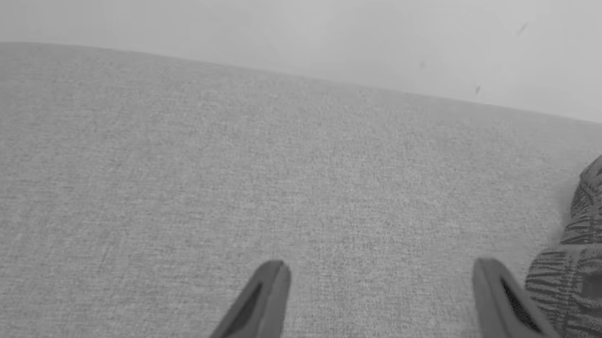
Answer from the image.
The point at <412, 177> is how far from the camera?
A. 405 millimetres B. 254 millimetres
B

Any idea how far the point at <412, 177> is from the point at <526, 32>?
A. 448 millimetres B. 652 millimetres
A

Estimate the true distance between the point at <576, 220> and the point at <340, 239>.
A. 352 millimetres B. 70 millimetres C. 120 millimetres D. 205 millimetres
C

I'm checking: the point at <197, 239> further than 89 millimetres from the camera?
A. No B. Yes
B

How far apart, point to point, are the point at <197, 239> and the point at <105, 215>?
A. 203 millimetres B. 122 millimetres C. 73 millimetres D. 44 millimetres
D

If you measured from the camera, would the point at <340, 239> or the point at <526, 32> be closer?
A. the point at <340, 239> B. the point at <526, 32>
A

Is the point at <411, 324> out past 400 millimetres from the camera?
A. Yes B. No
B

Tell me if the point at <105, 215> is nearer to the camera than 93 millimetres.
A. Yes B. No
B

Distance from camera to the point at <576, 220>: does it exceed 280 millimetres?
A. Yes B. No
B

